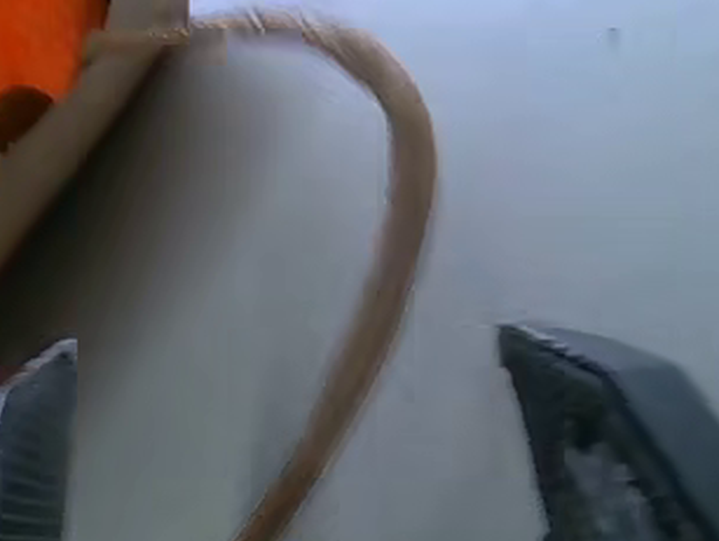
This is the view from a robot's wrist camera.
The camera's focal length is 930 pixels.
Point (226,422) is less than 30cm from camera, true? Yes.
Out of point (645,322) and point (539,385), which one is the farther away? Point (645,322).
Please compute the straight-line distance between point (603,69) and point (158,427). Report lengths in cm. 11.2cm.
Please report the distance between the lens and point (158,427). Report lengths in cm. 18.7cm.
If I'm looking through this camera, how far away is point (603,69), in cm? 18.1cm.
I need the actual distance from point (600,165) to point (539,385), not the on-screen one. Report lengths in cm. 8.1cm.
So how far away from us is point (600,165) in this picture, in cm? 16.9cm.
What's the camera's distance to point (218,462), in cm? 17.1cm.
